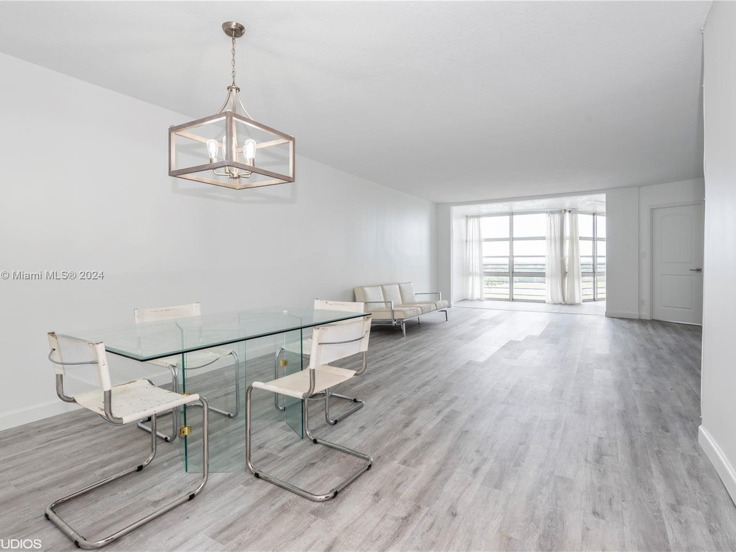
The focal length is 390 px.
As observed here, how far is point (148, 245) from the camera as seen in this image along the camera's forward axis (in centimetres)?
339

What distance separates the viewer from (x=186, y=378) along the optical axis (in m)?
1.98

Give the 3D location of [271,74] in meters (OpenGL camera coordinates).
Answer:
(-0.72, 1.49, -2.89)

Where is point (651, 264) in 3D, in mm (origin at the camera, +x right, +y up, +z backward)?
(5158, 208, -7386)

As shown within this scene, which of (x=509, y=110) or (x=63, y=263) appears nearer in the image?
(x=63, y=263)

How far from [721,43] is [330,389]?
10.7 ft

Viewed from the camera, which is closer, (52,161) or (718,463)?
(718,463)

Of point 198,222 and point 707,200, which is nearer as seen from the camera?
point 707,200

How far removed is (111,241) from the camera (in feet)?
10.3

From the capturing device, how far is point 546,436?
2.54 meters

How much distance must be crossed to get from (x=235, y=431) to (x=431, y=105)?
3.04 metres

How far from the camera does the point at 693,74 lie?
3039mm

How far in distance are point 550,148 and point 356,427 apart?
4146 millimetres

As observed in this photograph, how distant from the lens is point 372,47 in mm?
2548

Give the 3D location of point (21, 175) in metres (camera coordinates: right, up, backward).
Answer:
(-2.42, 0.71, -2.64)

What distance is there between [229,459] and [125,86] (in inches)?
116

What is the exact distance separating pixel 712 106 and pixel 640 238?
19.7 feet

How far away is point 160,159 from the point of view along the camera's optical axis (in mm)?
3477

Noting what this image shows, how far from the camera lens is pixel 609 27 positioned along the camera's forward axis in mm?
2414

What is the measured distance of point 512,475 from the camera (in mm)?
2075

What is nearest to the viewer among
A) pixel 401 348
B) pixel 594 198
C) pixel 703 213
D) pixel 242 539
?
pixel 242 539

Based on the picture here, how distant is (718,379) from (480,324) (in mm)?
4844

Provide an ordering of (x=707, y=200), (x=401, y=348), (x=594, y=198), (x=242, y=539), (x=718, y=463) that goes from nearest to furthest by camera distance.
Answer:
1. (x=242, y=539)
2. (x=718, y=463)
3. (x=707, y=200)
4. (x=401, y=348)
5. (x=594, y=198)
